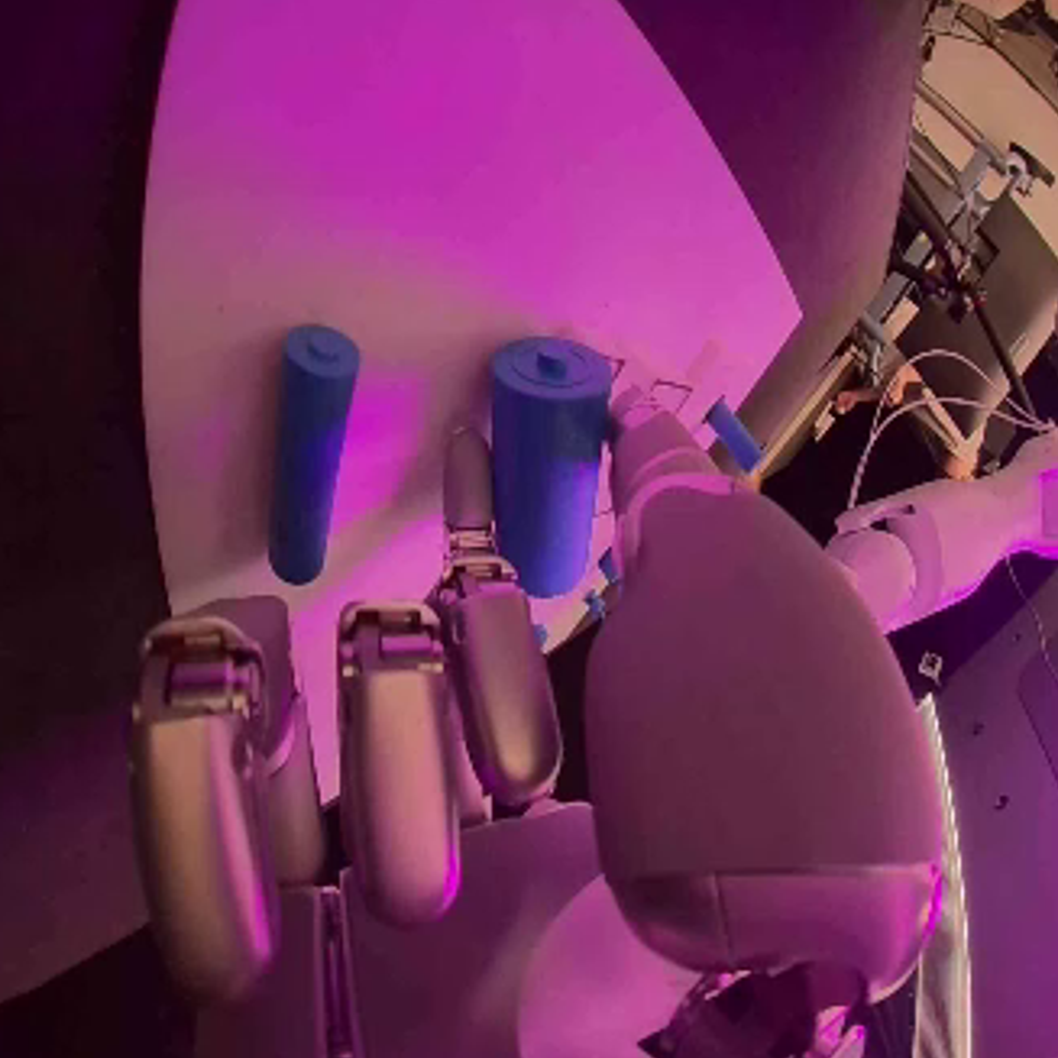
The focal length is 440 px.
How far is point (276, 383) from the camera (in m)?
0.07
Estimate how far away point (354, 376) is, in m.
0.07
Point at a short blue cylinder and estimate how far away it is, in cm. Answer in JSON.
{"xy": [315, 363], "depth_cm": 6.5}
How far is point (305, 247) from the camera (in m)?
0.06
